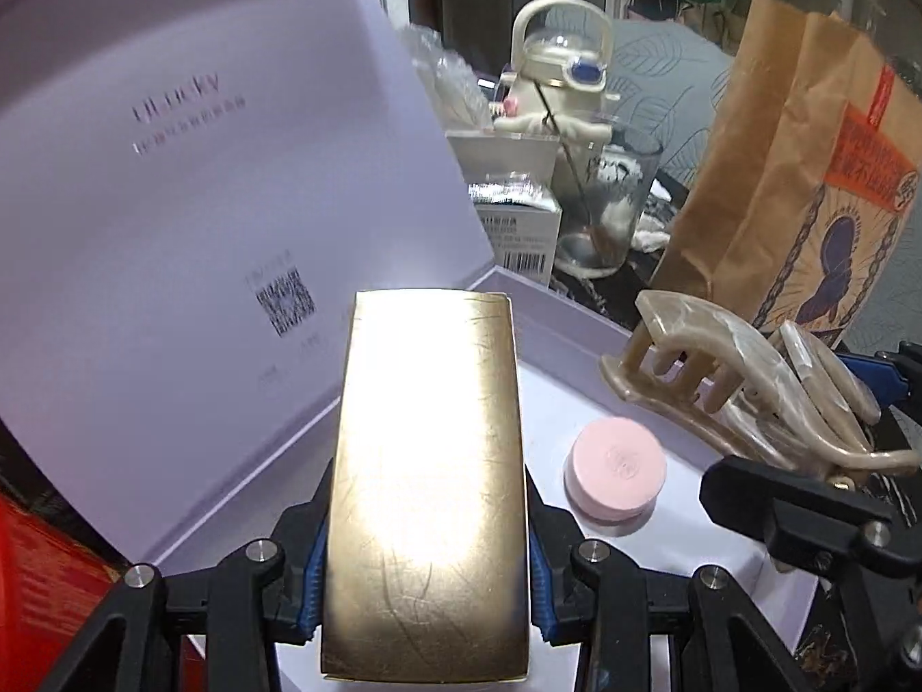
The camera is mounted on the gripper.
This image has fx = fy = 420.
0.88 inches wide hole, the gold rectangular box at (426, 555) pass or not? no
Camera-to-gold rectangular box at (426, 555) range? approximately 3.2 inches
